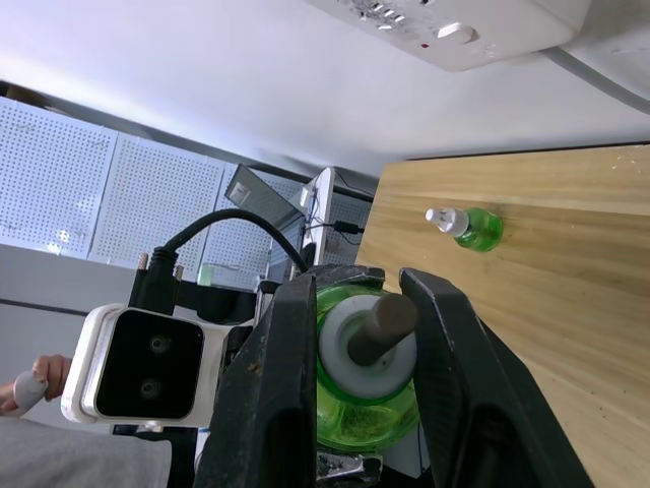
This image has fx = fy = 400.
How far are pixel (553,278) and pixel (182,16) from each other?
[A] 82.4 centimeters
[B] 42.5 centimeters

B

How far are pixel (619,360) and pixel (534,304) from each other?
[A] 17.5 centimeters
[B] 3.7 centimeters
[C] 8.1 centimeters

C

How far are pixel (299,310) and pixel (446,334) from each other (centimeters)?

2.8 centimeters

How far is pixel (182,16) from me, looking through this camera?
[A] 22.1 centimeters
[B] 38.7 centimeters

B

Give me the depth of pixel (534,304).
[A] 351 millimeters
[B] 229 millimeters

A

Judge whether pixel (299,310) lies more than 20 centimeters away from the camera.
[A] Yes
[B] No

B

